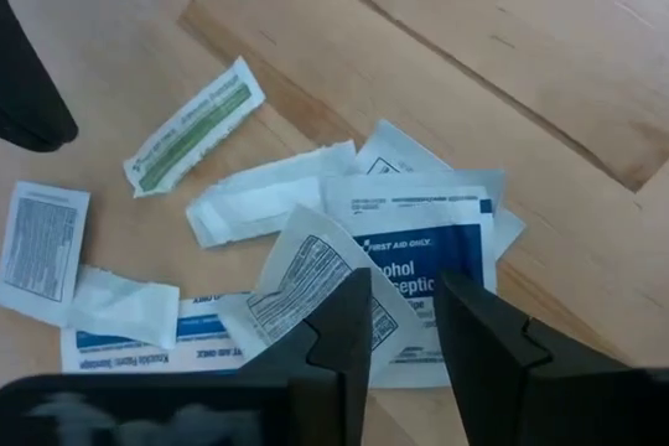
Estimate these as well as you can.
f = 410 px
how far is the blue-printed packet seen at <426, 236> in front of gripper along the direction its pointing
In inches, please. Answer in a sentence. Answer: The remaining forward travel before the fingers are even with the blue-printed packet seen at <426, 236> is 0.3 in.
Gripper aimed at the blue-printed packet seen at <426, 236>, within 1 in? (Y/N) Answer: Y
